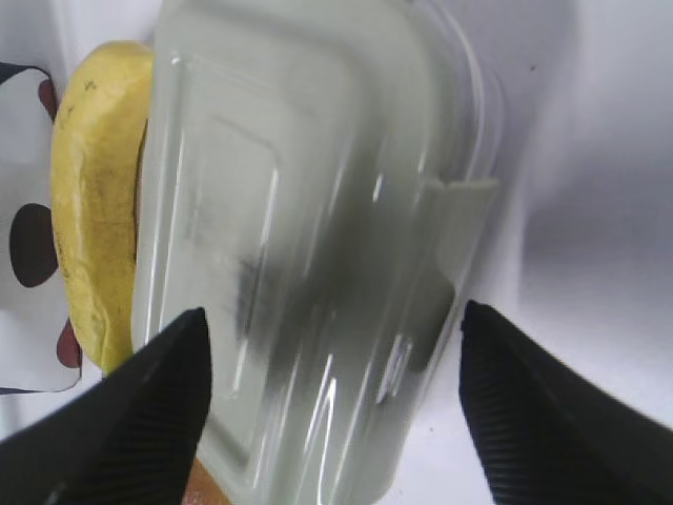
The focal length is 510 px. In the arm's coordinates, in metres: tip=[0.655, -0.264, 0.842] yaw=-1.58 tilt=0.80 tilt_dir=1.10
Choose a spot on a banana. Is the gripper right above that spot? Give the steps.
Banana: at (103, 110)
Spot straight below the gripper: (334, 341)
Gap right in the picture ≈ -0.156 m
Gap up in the picture ≈ 0.068 m
Picture right, in the arm's axes = (cos(yaw), sin(yaw)) = (cos(-1.58), sin(-1.58)) = (-0.009, -1.000)
Picture up, in the arm's axes = (-sin(yaw), cos(yaw)) = (1.000, -0.009)
Move = gap right * picture right + gap up * picture up = -0.156 * (-0.009, -1.000) + 0.068 * (1.000, -0.009) = (0.069, 0.155) m
Target = tip + move = (0.655, -0.264) + (0.069, 0.155) = (0.724, -0.109) m
Length of the move = sqrt(0.069^2 + 0.155^2) = 0.170 m
Lined up (within 0.02 m)? 0.170 >= 0.02, so no
